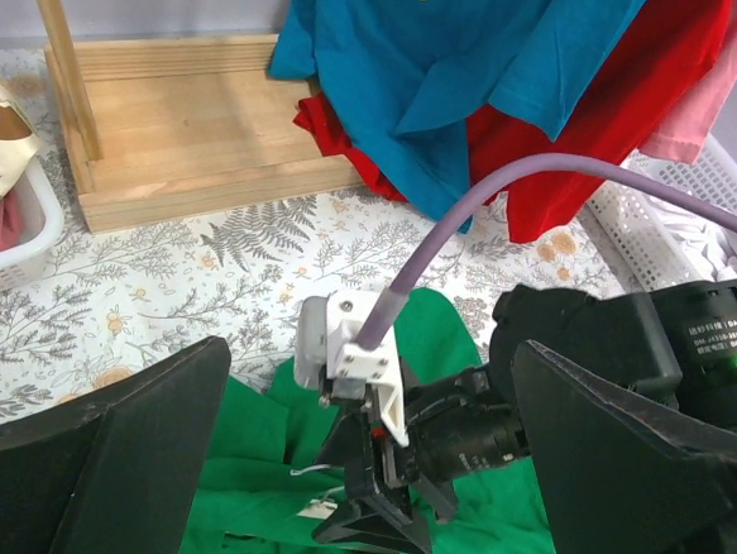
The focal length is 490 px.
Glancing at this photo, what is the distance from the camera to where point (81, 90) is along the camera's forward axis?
19.37 inches

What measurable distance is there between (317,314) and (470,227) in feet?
1.641

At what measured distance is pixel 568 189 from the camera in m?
0.537

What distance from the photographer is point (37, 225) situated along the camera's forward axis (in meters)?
0.469

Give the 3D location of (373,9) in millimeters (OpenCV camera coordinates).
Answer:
(7, -364, 672)

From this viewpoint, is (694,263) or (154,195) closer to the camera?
(154,195)

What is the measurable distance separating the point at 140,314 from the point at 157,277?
0.046 metres

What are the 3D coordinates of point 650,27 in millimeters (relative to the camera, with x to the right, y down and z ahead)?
(251, -223, 434)

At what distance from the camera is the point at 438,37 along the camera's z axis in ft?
2.096

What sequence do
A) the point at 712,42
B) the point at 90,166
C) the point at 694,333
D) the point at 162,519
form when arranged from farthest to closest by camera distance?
the point at 90,166 > the point at 712,42 > the point at 694,333 > the point at 162,519

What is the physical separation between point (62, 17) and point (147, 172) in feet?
0.619

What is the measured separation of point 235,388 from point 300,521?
14.2cm

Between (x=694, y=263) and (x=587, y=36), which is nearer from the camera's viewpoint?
(x=587, y=36)

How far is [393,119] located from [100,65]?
376 millimetres

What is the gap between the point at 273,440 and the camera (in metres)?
0.450

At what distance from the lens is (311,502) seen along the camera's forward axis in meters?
0.398

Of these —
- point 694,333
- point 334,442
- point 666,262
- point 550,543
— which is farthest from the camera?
point 666,262

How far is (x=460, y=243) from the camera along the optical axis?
2.224 feet

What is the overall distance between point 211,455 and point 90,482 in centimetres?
40.2

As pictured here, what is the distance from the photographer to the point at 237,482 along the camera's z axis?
419 millimetres

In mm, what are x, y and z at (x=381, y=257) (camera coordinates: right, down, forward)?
(16, -25, 632)

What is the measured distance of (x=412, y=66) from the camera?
2.166ft

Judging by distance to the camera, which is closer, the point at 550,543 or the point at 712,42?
the point at 712,42
